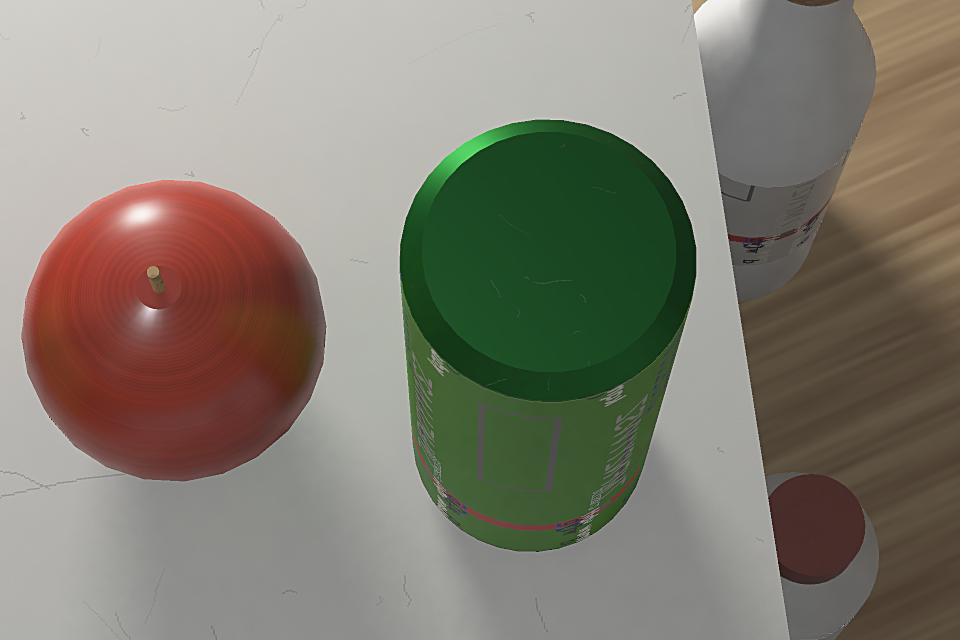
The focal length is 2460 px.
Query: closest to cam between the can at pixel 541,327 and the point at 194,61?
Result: can at pixel 541,327
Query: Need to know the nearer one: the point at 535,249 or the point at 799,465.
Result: point at 535,249
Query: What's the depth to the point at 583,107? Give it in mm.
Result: 587
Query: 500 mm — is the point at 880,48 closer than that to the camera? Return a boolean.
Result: False
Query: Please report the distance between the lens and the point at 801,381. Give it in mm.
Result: 856
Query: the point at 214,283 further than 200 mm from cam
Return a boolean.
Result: True
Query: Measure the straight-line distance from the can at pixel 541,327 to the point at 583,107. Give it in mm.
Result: 166
